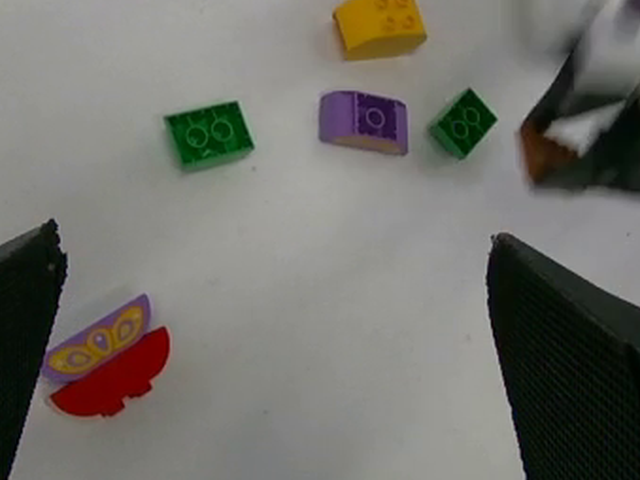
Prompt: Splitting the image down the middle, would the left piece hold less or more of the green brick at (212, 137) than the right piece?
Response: more

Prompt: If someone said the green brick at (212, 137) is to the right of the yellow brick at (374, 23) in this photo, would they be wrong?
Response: yes

